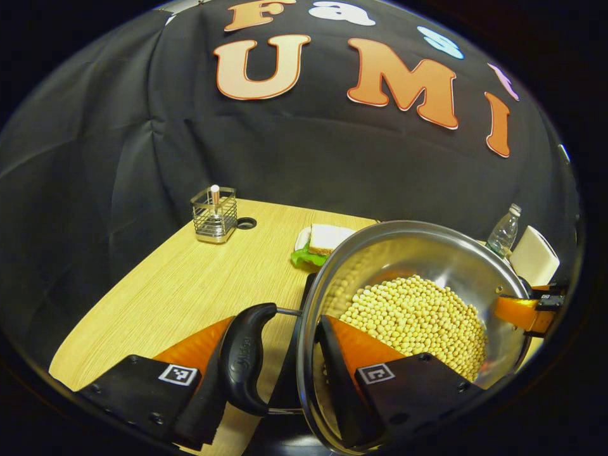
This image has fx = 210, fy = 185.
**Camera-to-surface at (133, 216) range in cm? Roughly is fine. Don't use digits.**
Fifty-three centimetres.

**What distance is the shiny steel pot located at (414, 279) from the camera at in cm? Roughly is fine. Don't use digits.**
Twenty-one centimetres.

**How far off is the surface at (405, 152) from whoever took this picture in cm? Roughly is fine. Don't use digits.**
Fifty-two centimetres.

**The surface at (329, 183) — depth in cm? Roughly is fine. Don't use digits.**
Sixty-three centimetres.

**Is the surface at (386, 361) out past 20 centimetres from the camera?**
No.

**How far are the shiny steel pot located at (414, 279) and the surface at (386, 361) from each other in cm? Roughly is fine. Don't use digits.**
Sixteen centimetres.

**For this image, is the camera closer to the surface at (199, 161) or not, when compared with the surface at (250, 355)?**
No.

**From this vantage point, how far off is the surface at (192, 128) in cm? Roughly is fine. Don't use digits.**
Fifty-four centimetres.

